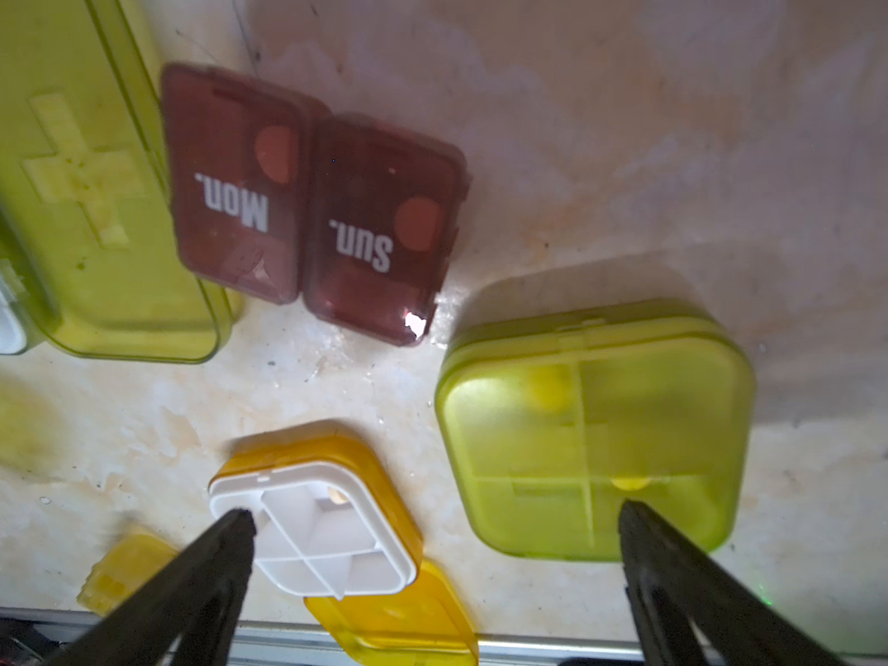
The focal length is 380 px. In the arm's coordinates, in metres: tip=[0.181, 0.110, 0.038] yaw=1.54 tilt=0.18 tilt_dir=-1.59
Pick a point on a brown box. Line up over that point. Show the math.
Brown box: pixel (415, 326)
Going straight down, the gripper lands at: (444, 480)
Offset right in the picture ≈ -0.007 m
Offset up in the picture ≈ 0.051 m
Picture right, in the arm's axes = (cos(yaw), sin(yaw)) = (cos(1.54), sin(1.54)) = (0.031, 1.000)
Picture up, in the arm's axes = (-sin(yaw), cos(yaw)) = (-1.000, 0.031)
Move = offset right × picture right + offset up × picture up = -0.007 × (0.031, 1.000) + 0.051 × (-1.000, 0.031) = (-0.051, -0.005) m
New position = tip + move = (0.181, 0.110) + (-0.051, -0.005) = (0.130, 0.105) m
Distance to move = √((-0.051)² + (-0.005)²) = 0.051 m
Already lined up (within 0.02 m)? 0.051 ≥ 0.02, so no
